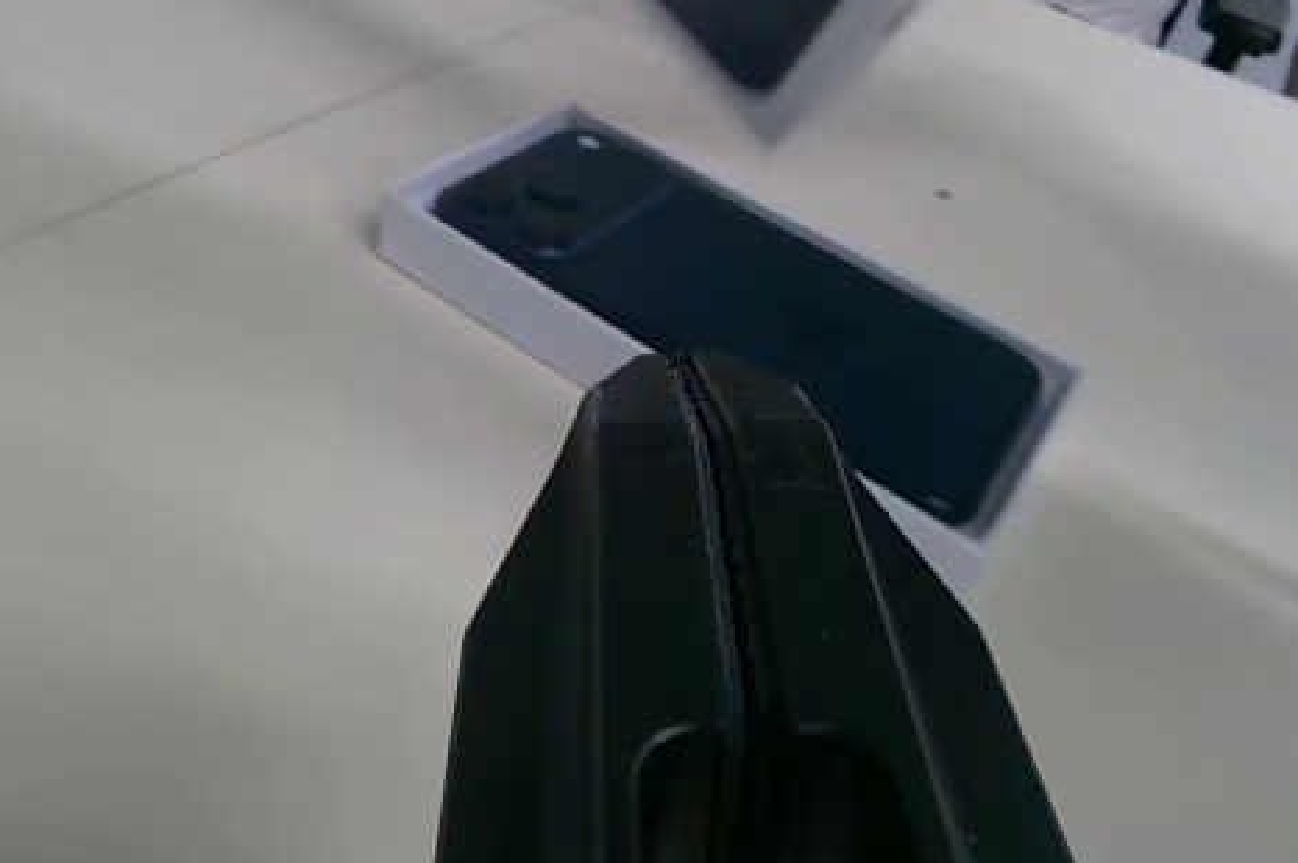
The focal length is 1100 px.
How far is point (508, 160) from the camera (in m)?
0.317
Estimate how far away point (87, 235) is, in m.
0.287
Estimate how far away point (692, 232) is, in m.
0.303
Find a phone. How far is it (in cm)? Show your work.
Pixel: (642, 218)
Edges: (487, 169), (1025, 456)
Span in pixels = √((1025 − 487)² + (456 − 169)²) = 610 px
Physical span ≈ 15.8 cm
Distance from the camera = focal length × physical span / span in pixels = 1100 × 15.8 / 610 = 28.5 cm
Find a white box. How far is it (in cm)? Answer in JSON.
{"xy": [530, 315], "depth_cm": 27.9}
